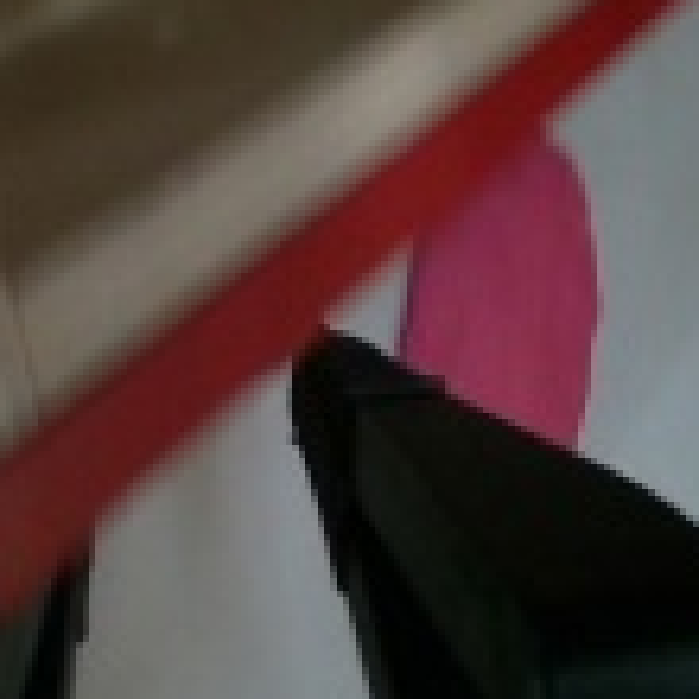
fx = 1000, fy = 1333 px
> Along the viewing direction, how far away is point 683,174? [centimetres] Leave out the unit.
34.2
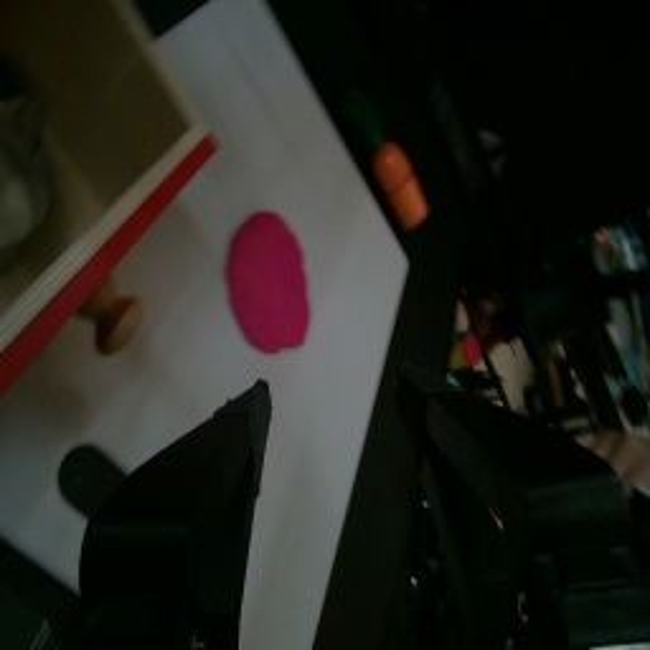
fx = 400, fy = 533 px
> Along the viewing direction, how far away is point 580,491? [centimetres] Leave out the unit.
7.3
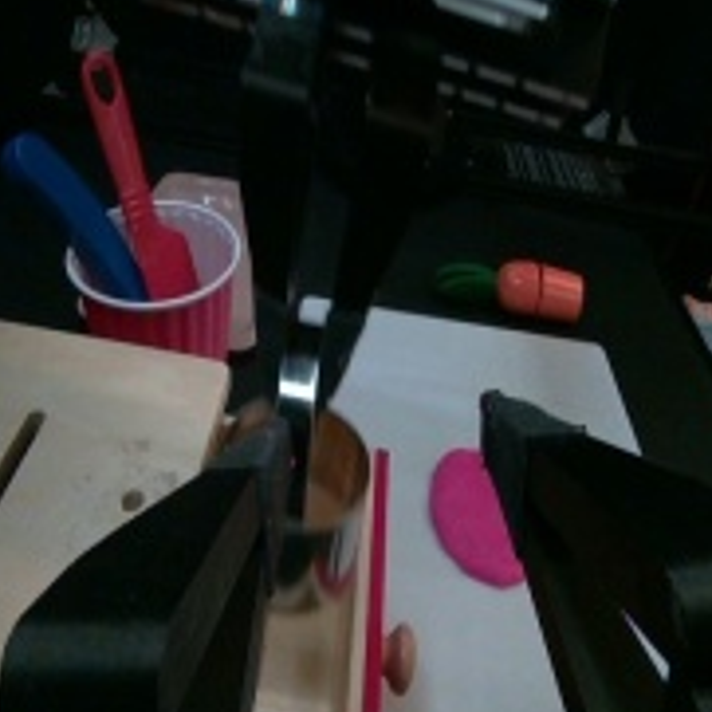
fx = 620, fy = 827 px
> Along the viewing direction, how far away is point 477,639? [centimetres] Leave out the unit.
34.8
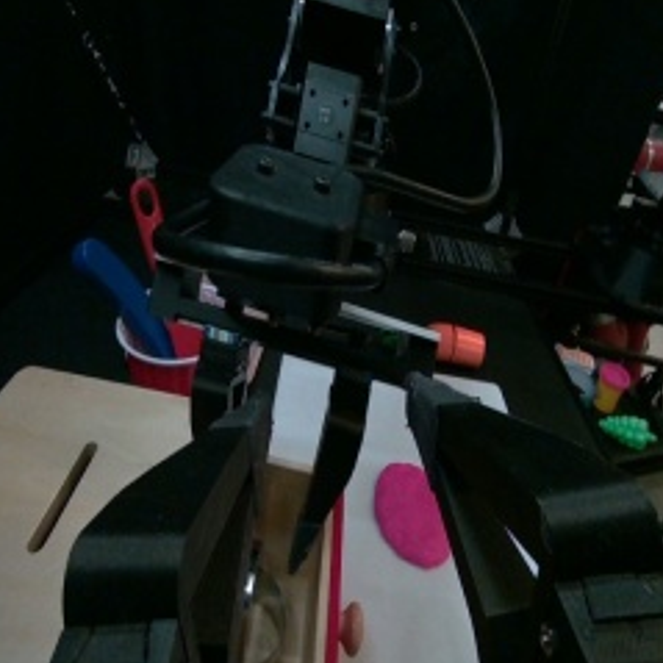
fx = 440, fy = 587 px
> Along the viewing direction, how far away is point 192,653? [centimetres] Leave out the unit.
7.4
